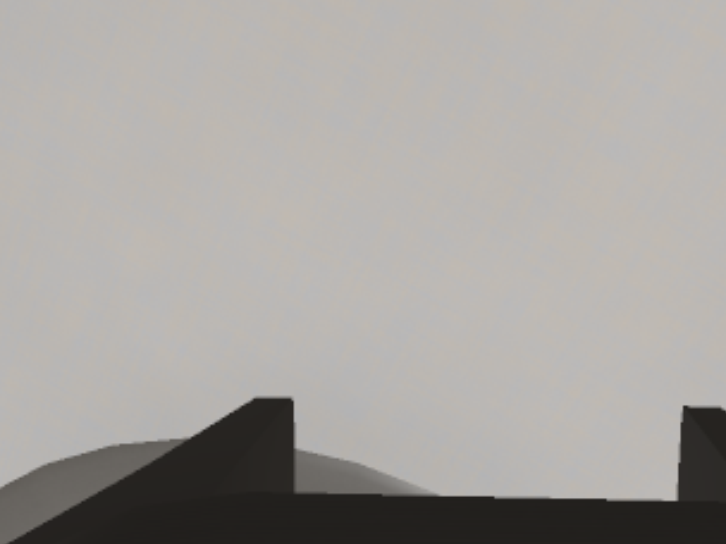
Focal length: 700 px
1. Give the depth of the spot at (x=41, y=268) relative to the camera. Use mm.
161 millimeters
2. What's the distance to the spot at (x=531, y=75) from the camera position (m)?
0.114 meters
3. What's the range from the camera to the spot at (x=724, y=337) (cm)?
12.2 centimeters
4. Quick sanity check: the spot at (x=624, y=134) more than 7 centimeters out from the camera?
Yep
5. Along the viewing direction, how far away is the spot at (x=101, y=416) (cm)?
17.2 centimeters
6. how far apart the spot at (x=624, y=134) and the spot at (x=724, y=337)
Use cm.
4.3 centimeters
